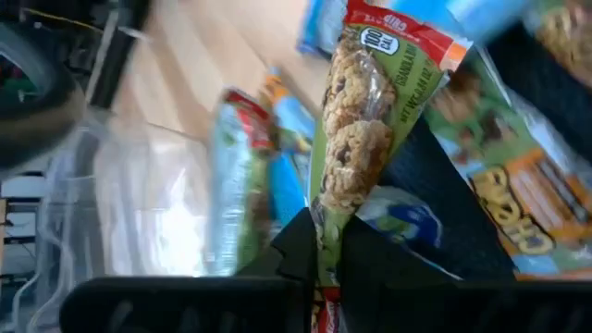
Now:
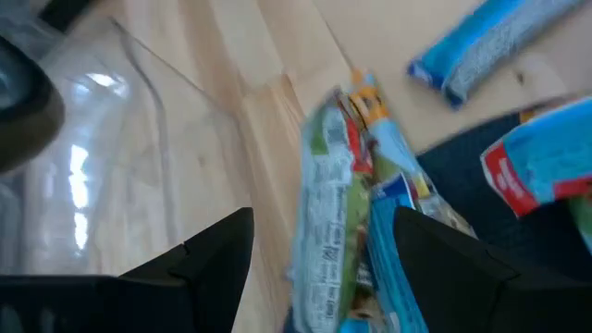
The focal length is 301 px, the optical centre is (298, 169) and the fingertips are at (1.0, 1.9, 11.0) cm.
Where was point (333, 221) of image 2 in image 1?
[236, 192]
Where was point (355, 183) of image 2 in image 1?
[253, 157]
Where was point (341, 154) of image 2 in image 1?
[240, 138]
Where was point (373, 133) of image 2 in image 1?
[276, 110]
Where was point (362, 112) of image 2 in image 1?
[267, 99]
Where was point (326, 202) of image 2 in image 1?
[233, 179]
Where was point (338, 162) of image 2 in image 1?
[239, 145]
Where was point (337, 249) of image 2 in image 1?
[238, 213]
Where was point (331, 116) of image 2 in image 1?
[226, 110]
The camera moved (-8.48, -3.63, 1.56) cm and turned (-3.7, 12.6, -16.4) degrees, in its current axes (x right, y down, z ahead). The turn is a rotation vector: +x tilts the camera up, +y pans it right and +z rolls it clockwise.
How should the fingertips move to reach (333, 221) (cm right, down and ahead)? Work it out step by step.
Same point in image 1: (236, 192)
Lens distortion: small
Without the rotation = (236, 192) rotated by (3.7, -12.6, 16.4) degrees = (162, 144)
Shift in x = 162 - 333 = -171 px
Pixels from centre = 162 - 298 = -136 px
Depth = (focal length × move right - pixels from centre × move ahead) / shift = (301 × (-8.48) - (-136) × 1.56) / (-171) = (-2552.48 - (-212.16)) / (-171) = -2340.32 / (-171) = 13.7 cm
Right of the camera = (x - centre x) × depth / focal length = (333 - 298) × 13.7 / 301 = 1.6 cm
Down from the camera = (y - centre y) × depth / focal length = (221 - 169) × 13.7 / 301 = 2.4 cm
From the fingertips = (right, down, depth) - fingertips = (1.6, 2.4, 13.7) - (1.0, 1.9, 11.0) = (0.6, 0.5, 2.7) cm
Between the fingers? no
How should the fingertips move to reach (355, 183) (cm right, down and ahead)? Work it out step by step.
Same point in image 1: (253, 157)
Lens distortion: small
Without the rotation = (253, 157) rotated by (3.7, -12.6, 16.4) degrees = (191, 113)
Shift in x = 191 - 355 = -164 px
Pixels from centre = 191 - 298 = -107 px
Depth = (focal length × move right - pixels from centre × move ahead) / shift = (301 × (-8.48) - (-107) × 1.56) / (-164) = (-2552.48 - (-166.92)) / (-164) = -2385.56 / (-164) = 14.5 cm
Right of the camera = (x - centre x) × depth / focal length = (355 - 298) × 14.5 / 301 = 2.7 cm
Down from the camera = (y - centre y) × depth / focal length = (183 - 169) × 14.5 / 301 = 0.7 cm
From the fingertips = (right, down, depth) - fingertips = (2.7, 0.7, 14.5) - (1.0, 1.9, 11.0) = (1.7, -1.2, 3.5) cm
Between the fingers? no
